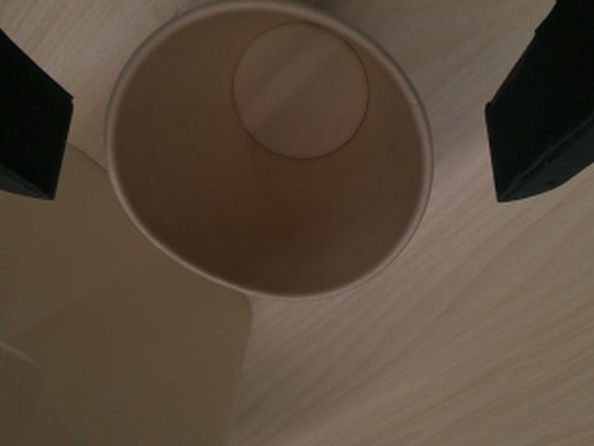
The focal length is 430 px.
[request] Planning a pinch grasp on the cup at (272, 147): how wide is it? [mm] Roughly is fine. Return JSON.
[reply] {"estimate_mm": 74}
